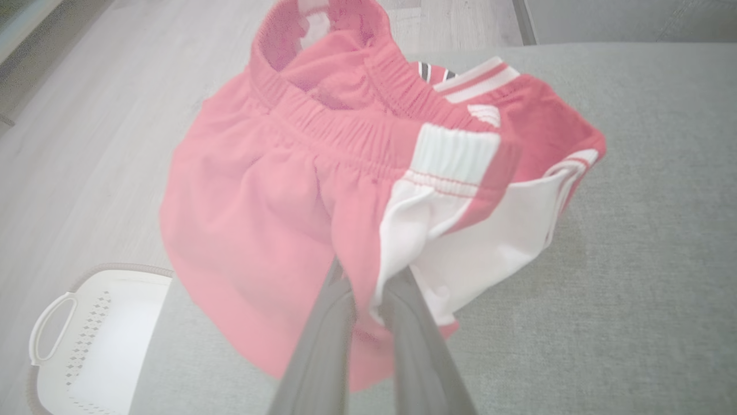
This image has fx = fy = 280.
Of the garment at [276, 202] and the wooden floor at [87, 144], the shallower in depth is the garment.
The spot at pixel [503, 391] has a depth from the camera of thirteen centimetres.
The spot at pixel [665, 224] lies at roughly fourteen centimetres from the camera.
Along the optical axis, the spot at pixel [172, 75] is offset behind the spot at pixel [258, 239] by eighty-seven centimetres.
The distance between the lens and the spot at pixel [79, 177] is eighty-six centimetres.
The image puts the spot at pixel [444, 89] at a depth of fifteen centimetres.
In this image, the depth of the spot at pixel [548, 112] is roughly fourteen centimetres.
